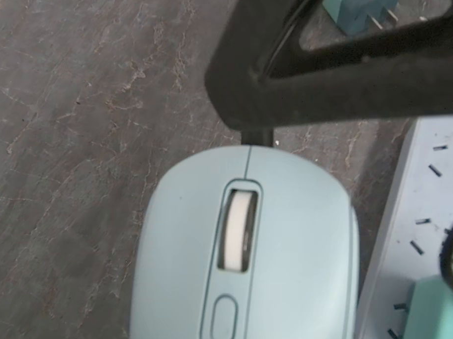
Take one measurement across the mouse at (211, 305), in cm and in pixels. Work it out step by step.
True size ≈ 5.4 cm
Edges: (130, 305), (355, 305)
Size in pixels = 355 - 130 = 225 px
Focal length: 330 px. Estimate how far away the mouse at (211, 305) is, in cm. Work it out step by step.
Distance from the camera = focal length * true size / size in pixels = 330 * 5.4 / 225 = 7.9 cm
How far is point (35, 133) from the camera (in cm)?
25.0
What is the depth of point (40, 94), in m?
0.262
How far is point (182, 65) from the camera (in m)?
0.257
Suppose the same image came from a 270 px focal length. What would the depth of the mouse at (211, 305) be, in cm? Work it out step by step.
Distance from the camera = focal length * true size / size in pixels = 270 * 5.4 / 225 = 6.5 cm
